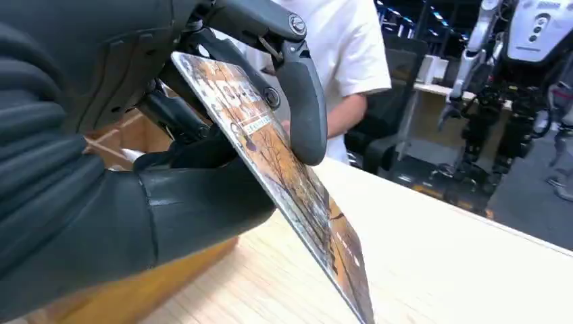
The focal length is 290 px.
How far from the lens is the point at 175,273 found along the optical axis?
0.782ft

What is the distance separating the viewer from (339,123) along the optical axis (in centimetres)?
80.4
